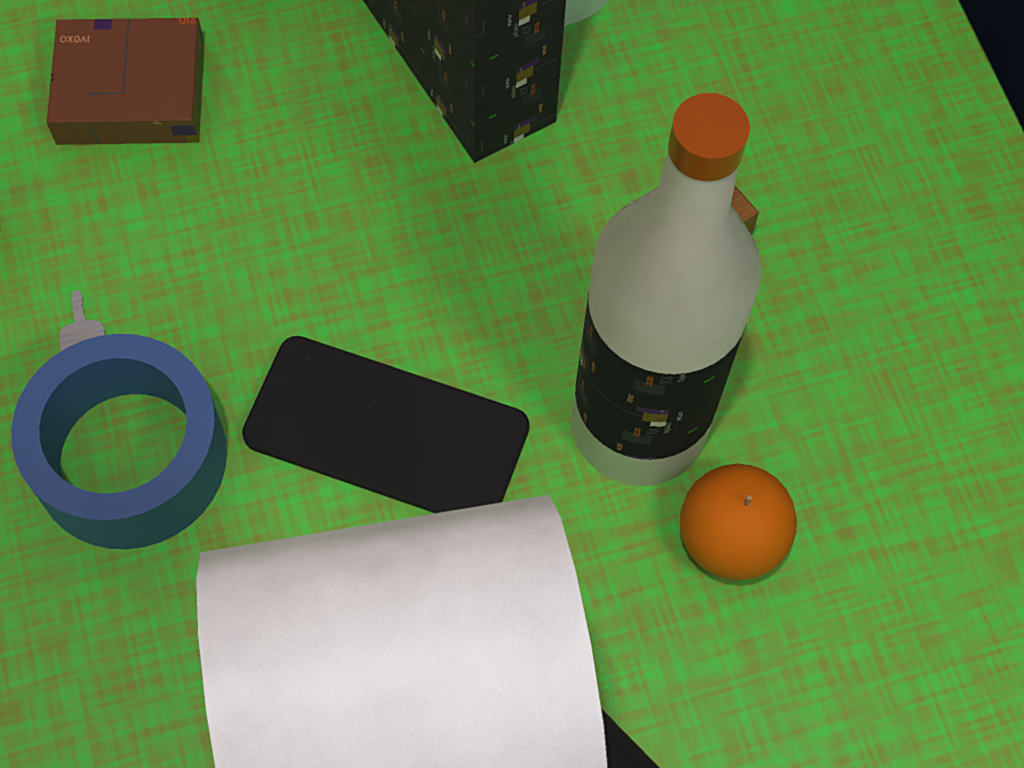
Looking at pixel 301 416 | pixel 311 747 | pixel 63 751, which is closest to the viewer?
pixel 311 747

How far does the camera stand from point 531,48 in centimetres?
90.0

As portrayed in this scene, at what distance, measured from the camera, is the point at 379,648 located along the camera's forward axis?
0.488 m

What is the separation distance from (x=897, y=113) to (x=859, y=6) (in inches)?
3.17

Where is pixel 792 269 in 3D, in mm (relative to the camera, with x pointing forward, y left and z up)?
(951, -163, 67)

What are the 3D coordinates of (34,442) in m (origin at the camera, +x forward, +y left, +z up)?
(0.846, 0.247, -0.030)

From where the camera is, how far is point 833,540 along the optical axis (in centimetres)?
88.4

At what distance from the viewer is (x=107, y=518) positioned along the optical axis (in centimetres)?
83.0

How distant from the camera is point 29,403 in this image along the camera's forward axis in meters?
0.855

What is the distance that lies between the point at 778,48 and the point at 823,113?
53 millimetres

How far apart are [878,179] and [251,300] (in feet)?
1.237

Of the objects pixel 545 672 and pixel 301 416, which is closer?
pixel 545 672

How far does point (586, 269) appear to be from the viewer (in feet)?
3.109

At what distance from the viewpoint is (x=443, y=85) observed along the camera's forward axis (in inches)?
37.51

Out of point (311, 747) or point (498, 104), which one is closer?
point (311, 747)

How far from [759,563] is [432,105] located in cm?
35.0

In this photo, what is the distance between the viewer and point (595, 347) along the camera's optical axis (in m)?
0.780
